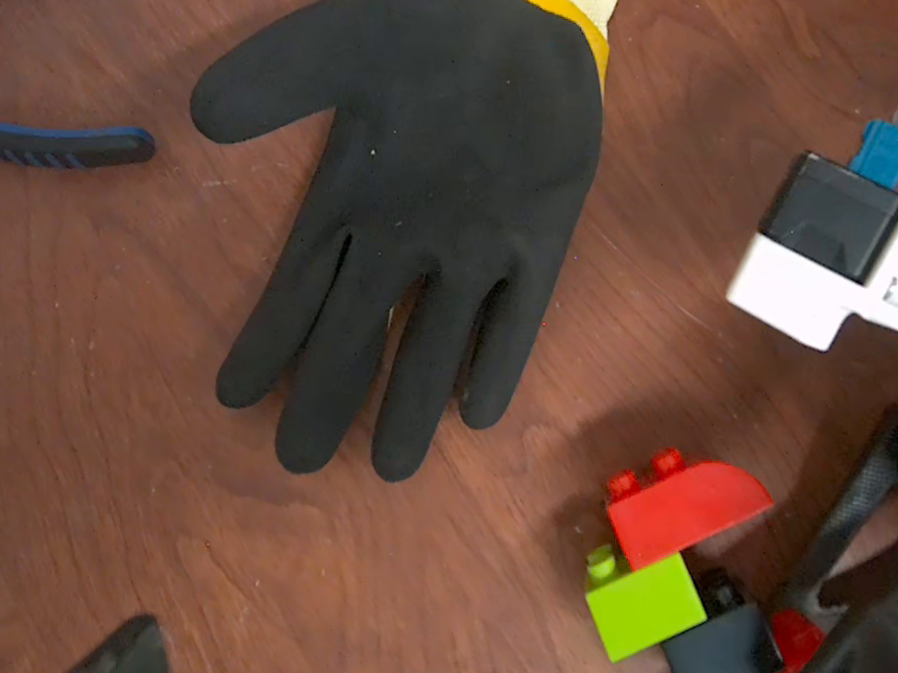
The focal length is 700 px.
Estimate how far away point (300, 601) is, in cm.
23.9
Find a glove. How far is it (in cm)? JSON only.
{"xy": [454, 63], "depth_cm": 27.1}
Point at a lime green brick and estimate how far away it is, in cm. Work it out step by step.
Position in the image: (641, 601)
Endpoints: (591, 611), (687, 572)
Apparent size = sqrt((687 - 591)^2 + (611 - 572)^2) = 104 px
Actual size ≈ 3.1 cm
Depth = focal length * actual size / apparent size = 700 * 3.1 / 104 = 20.9 cm
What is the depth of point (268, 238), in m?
0.269
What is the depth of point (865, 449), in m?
0.249
